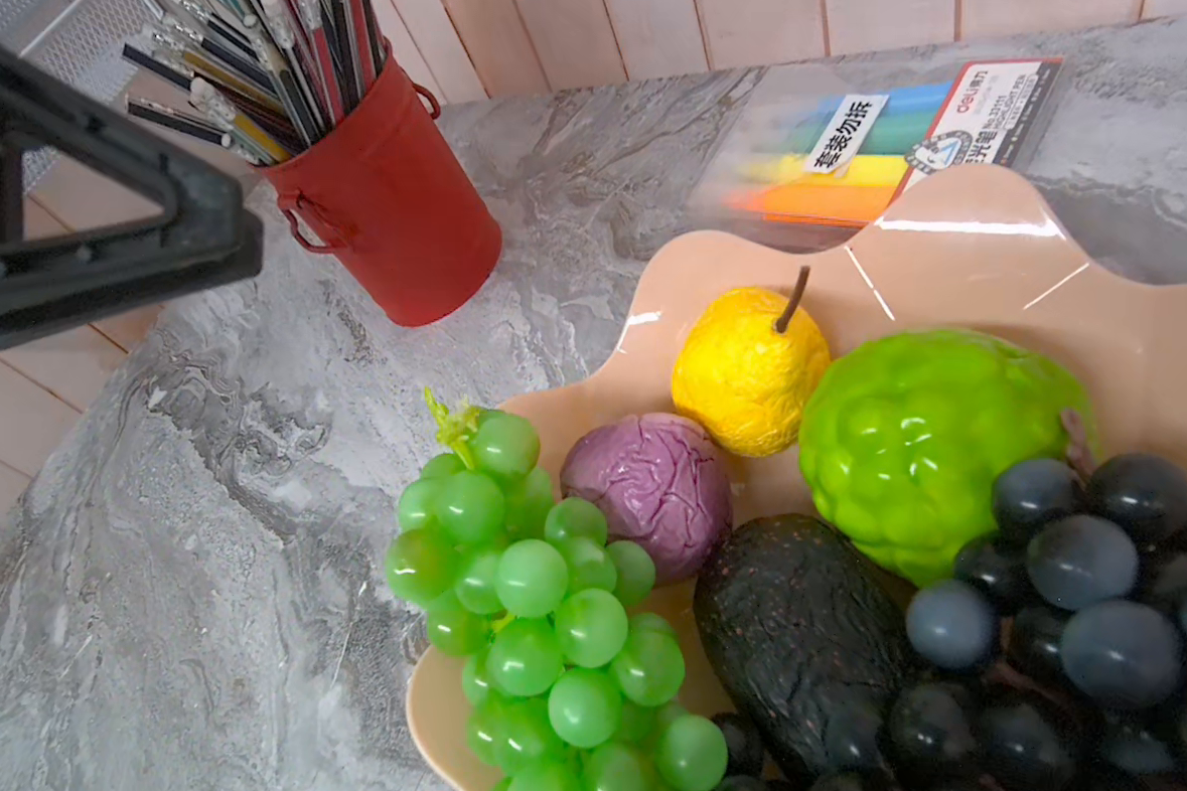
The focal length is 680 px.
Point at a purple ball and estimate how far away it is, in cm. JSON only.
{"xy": [646, 488], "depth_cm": 20.2}
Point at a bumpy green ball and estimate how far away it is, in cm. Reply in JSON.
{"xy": [922, 438], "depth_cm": 16.7}
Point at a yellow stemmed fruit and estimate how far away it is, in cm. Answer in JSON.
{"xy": [746, 374], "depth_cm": 20.9}
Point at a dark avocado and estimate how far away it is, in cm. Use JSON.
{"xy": [795, 623], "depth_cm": 18.0}
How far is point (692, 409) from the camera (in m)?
0.23
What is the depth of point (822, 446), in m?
0.19
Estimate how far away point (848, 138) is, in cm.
31.0
